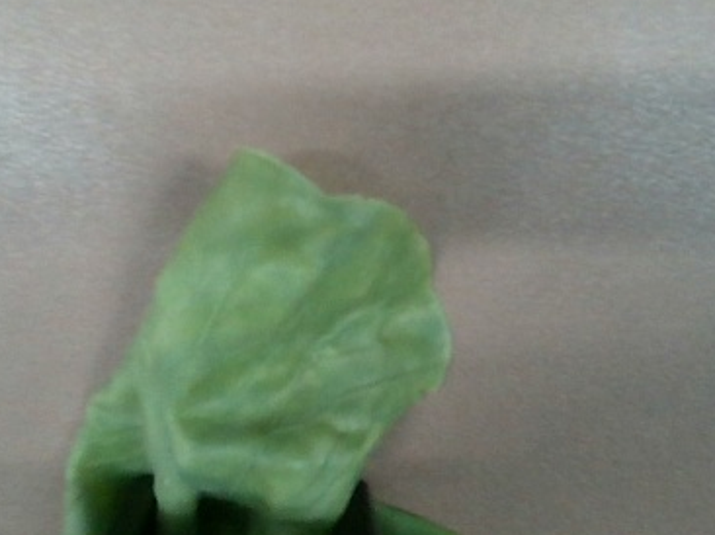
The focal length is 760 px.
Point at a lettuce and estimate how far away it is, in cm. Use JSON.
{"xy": [295, 329], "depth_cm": 12.6}
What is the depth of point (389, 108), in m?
0.143
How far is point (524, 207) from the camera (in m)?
0.146
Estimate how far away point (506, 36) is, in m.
0.141
